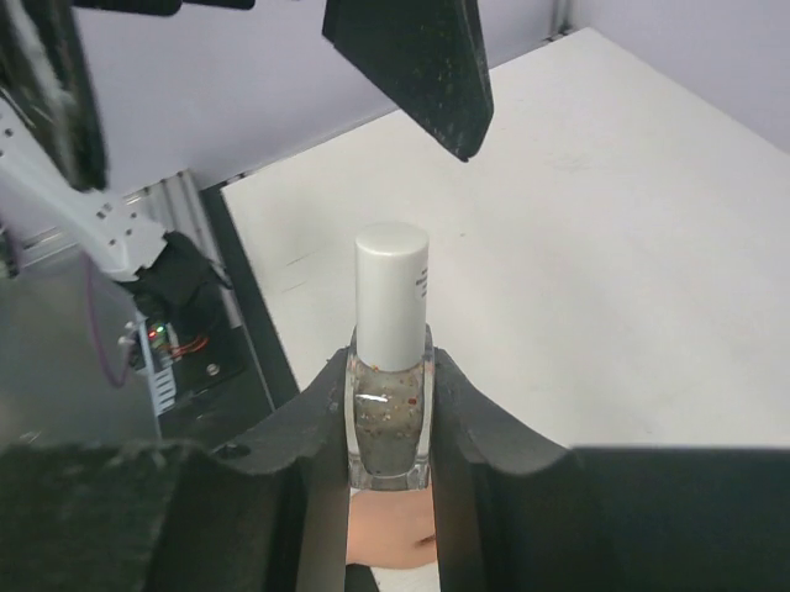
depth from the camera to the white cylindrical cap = 0.096 meters.
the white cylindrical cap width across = 0.014 meters.
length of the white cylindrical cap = 0.032 meters.
